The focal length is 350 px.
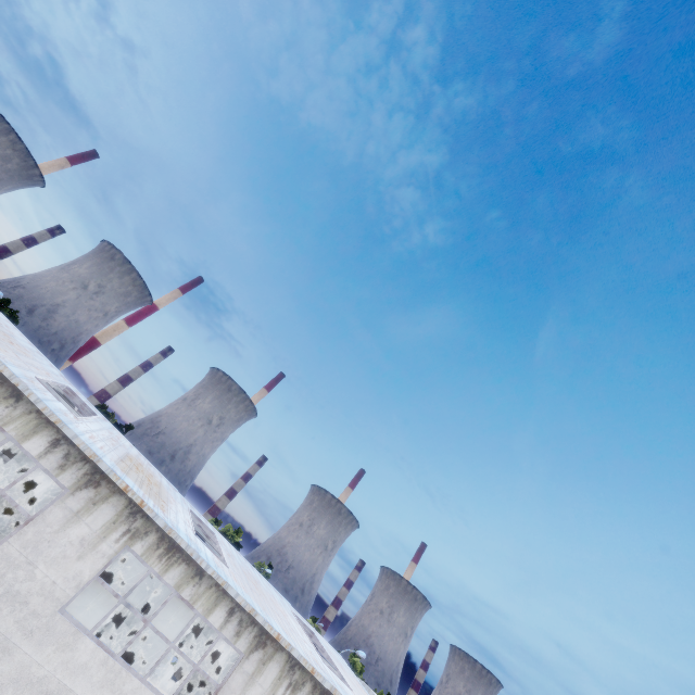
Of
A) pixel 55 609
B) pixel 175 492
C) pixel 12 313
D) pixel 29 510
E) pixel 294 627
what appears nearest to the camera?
pixel 55 609

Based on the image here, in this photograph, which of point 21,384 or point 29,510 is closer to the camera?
point 21,384

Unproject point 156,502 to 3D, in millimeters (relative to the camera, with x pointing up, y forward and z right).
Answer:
(-5542, 12445, -6825)

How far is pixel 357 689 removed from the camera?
1673cm

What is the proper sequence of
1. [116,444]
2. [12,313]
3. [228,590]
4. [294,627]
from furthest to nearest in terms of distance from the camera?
1. [12,313]
2. [294,627]
3. [116,444]
4. [228,590]

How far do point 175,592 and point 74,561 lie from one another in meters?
3.14

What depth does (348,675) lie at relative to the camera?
17.4 m

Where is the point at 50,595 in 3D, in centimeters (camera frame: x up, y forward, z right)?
(-699, 979, -837)

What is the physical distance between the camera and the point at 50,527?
10.1 m

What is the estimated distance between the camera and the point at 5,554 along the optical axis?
952cm

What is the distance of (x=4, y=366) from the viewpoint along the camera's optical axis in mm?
10094

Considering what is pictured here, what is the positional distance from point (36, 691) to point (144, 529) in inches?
165

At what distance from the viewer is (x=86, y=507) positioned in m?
10.6

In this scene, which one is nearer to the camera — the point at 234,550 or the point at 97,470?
the point at 97,470

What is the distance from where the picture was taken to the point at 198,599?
1155 centimetres

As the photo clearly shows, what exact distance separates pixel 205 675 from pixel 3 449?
20083 mm

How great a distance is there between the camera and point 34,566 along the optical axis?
384 inches

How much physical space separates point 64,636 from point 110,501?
138 inches

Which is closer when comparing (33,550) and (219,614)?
(33,550)

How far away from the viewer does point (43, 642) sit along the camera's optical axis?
9516mm

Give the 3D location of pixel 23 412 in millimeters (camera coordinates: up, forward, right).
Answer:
(-1929, 10375, -9678)

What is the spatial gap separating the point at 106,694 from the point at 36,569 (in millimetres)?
4122

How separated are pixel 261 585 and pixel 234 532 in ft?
137
